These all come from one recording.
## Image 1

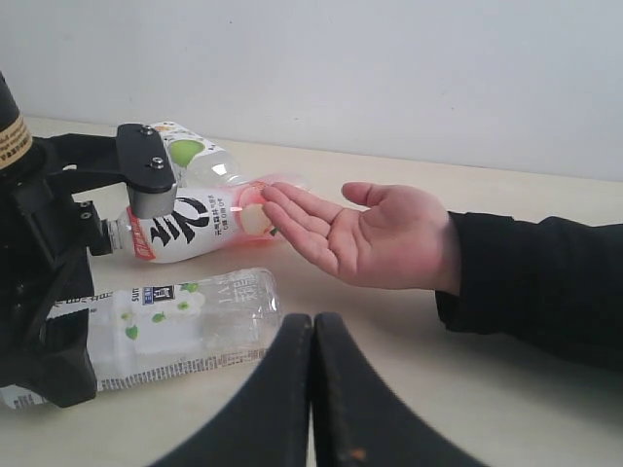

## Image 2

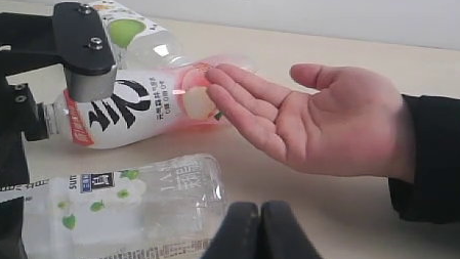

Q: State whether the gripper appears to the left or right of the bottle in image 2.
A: right
